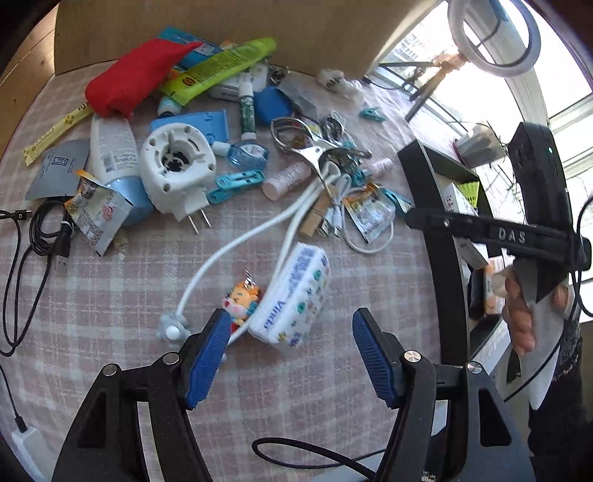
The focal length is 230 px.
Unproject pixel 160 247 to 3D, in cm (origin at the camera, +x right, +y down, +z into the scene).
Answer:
(-10.7, -0.3, 16.3)

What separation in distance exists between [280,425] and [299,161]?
260 mm

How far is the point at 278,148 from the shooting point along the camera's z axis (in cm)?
23.2

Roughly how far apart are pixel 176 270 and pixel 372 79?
1.796 feet

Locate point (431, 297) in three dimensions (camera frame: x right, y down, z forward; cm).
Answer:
(19.9, 6.7, 28.1)

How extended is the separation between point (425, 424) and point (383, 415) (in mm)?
235

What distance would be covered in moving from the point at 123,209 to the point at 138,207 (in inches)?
0.58

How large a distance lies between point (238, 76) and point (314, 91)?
0.454 feet

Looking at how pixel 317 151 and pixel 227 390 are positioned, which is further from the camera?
pixel 317 151

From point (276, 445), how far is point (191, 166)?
24.7cm

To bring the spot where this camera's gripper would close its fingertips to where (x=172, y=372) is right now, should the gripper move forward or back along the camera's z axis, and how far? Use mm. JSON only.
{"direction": "back", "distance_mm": 68}

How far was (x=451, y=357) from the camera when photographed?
0.822 ft

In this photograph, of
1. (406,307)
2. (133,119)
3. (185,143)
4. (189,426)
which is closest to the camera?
(189,426)

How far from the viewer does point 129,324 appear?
138 mm

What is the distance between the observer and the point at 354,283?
229mm

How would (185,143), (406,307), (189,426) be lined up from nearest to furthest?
(189,426) < (185,143) < (406,307)

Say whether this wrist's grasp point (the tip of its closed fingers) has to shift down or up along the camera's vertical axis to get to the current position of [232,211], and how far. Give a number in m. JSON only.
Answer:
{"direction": "up", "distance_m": 0.070}

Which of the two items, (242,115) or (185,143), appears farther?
(242,115)

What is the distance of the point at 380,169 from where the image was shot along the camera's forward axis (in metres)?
0.268

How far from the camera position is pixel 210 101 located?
8.35 inches

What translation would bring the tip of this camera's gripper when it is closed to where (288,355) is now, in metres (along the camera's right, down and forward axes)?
(-0.004, 0.056, 0.054)

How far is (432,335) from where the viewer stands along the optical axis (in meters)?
0.267

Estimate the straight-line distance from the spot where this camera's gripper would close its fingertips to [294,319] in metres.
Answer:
0.016

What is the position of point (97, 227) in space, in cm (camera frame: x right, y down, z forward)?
(-14.6, -1.8, 12.3)

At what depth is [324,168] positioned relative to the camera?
21.9cm

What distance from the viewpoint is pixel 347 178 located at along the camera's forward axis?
0.240 meters
